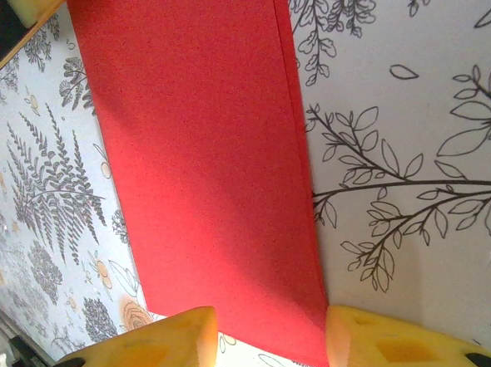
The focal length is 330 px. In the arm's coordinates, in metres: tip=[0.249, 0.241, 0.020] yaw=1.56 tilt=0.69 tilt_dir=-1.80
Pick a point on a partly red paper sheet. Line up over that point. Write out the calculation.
Partly red paper sheet: pixel (195, 89)
Spot straight below the gripper: (291, 307)
Offset right in the picture: about -0.035 m
Offset up in the picture: about 0.066 m
Picture right, in the arm's axes = (cos(yaw), sin(yaw)) = (cos(1.56), sin(1.56)) = (0.011, 1.000)
Picture up, in the arm's axes = (-sin(yaw), cos(yaw)) = (-1.000, 0.011)
Move = offset right * picture right + offset up * picture up = -0.035 * (0.011, 1.000) + 0.066 * (-1.000, 0.011) = (-0.066, -0.034) m
Goal = tip + move = (0.249, 0.241) + (-0.066, -0.034) = (0.183, 0.207) m
Distance to move = sqrt((-0.066)^2 + (-0.034)^2) = 0.074 m
Lined up before moving (within 0.02 m)? 0.074 >= 0.02, so no
